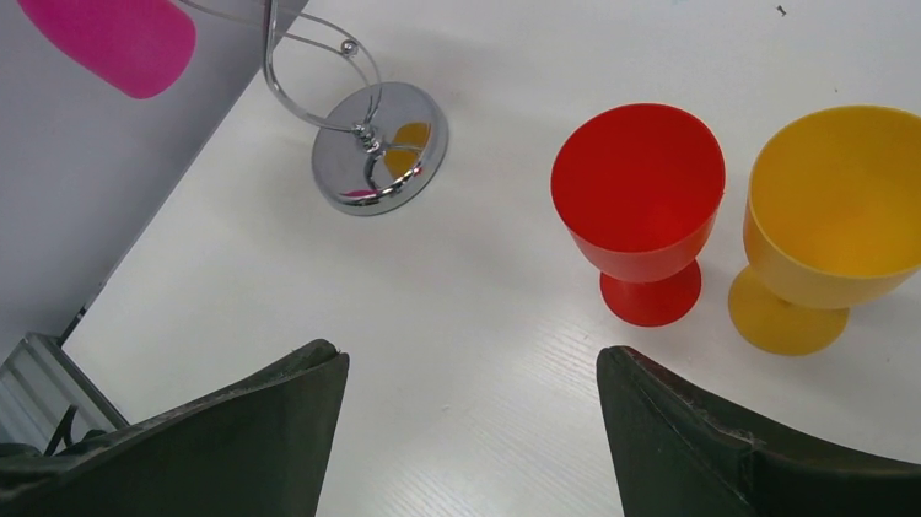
If the red plastic goblet at (640, 162) should be pushed away from the yellow goblet at (863, 183), do the fingers go on its left or right side in the camera image?
Answer: Right
Horizontally in the camera view, the space between the red plastic goblet at (640, 162) and the yellow goblet at (863, 183) lies on which side of the yellow goblet at (863, 183), right or left?
Answer: Left
